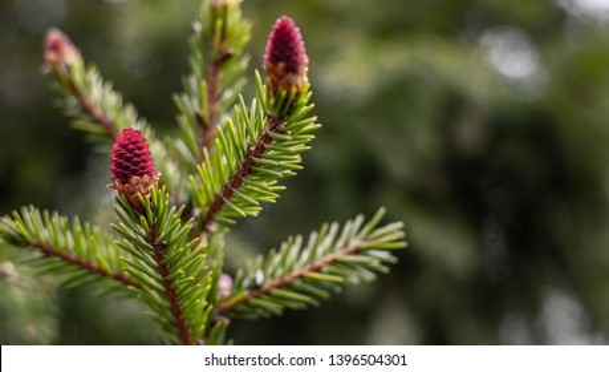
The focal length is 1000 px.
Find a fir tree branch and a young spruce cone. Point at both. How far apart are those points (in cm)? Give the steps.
Fir tree branch: pixel (313, 267), depth ~ 40.6 cm
Young spruce cone: pixel (132, 166), depth ~ 32.6 cm
Offset in the image plane ~ 7.2 cm
Depth offset = 40.6 - 32.6 = 8.0 cm
Straight-line distance = sqrt(offset in the image plane**2 + depth offset**2) = sqrt(7.2**2 + 8.0**2) = 10.8 cm
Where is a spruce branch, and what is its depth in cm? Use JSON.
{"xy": [260, 137], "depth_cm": 34.8}
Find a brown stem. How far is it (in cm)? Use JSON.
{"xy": [288, 278], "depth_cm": 40.3}
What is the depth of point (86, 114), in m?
0.45
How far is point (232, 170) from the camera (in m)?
0.36
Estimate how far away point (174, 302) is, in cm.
36.2
